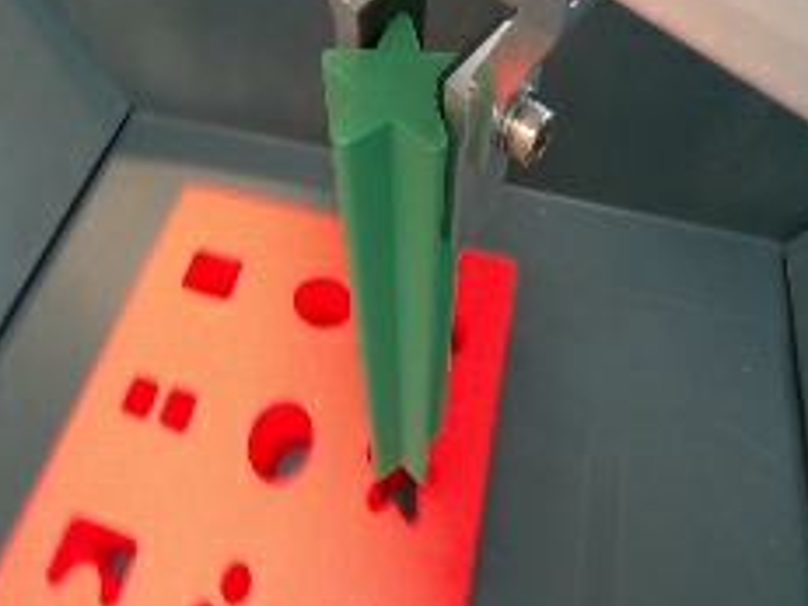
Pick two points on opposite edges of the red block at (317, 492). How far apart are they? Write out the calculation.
Real size ≈ 23.0 cm
Endpoints: (60, 435), (477, 528)
Size in the image = √((477 - 60)² + (528 - 435)²) = 427 px
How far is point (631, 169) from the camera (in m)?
0.387
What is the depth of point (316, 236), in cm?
35.0
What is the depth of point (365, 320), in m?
0.162
